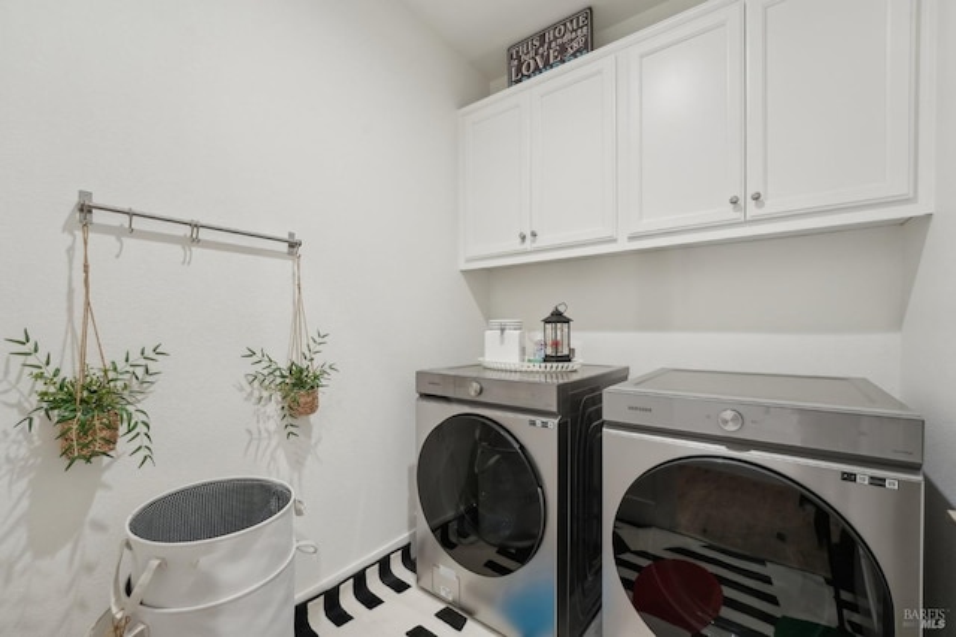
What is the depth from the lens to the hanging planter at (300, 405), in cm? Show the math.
Edge pixels: (286, 404), (319, 404)
True size parallel to the image plane ≈ 11.2 cm
Size in the image = 319 − 286 = 33 px
Focal length ≈ 390 px
Depth = focal length × true size ÷ size in the image = 390 × 11.2 ÷ 33 = 132.4 cm
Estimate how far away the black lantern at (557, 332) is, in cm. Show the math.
Edge pixels: (558, 303), (560, 362)
True size parallel to the image plane ≈ 25.3 cm
Size in the image = √((560 − 558)² + (362 − 303)²) = 59 px
Depth = focal length × true size ÷ size in the image = 390 × 25.3 ÷ 59 = 167.2 cm
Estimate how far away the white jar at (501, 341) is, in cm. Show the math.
Edge pixels: (503, 319), (503, 363)
True size parallel to the image plane ≈ 19.4 cm
Size in the image = 363 − 319 = 44 px
Depth = focal length × true size ÷ size in the image = 390 × 19.4 ÷ 44 = 172.0 cm
